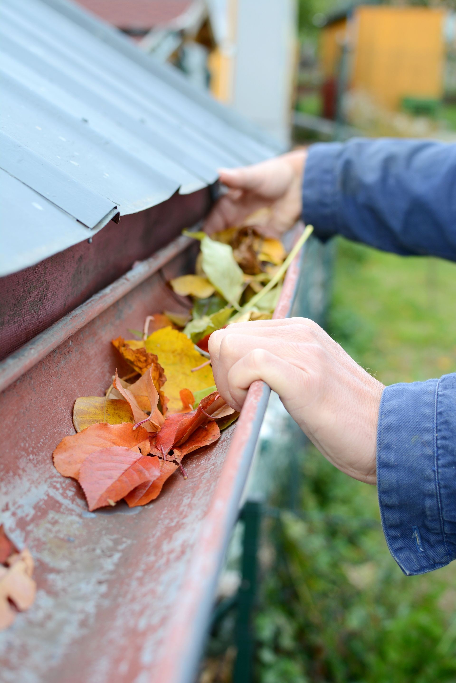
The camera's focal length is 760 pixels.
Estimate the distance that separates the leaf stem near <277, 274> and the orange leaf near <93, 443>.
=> 26.2 cm
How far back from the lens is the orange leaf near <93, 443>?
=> 46.3 cm
